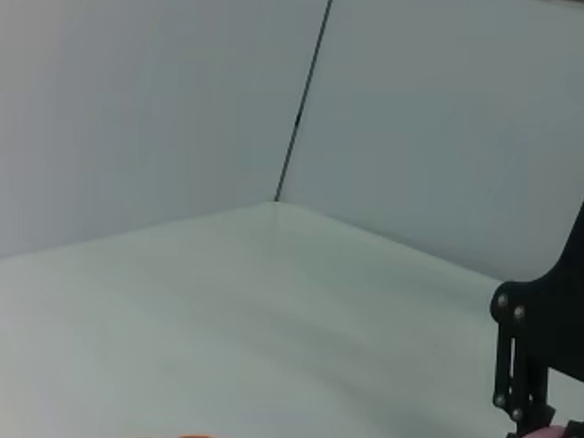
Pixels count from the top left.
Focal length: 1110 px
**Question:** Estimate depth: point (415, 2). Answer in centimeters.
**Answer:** 87.1

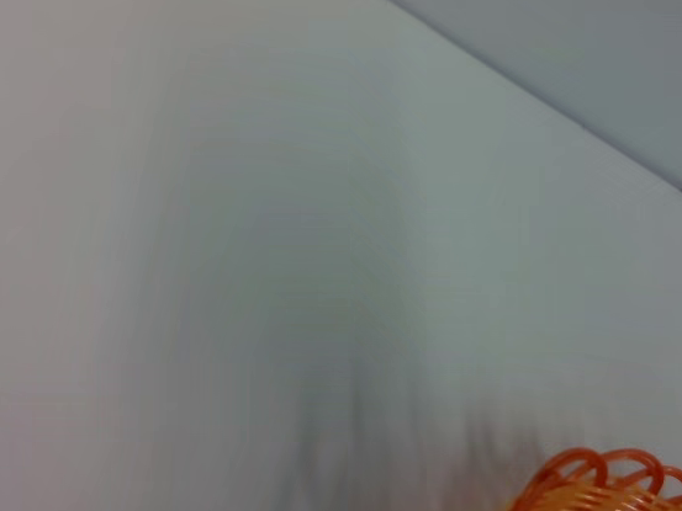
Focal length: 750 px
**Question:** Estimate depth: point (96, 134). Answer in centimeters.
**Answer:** 20.9

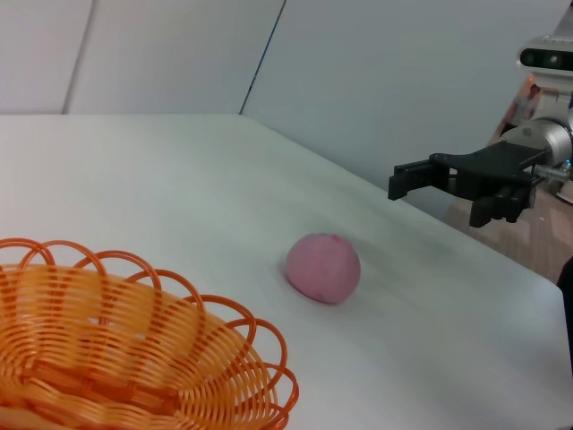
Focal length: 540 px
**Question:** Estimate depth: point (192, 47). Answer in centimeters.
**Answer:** 71.7

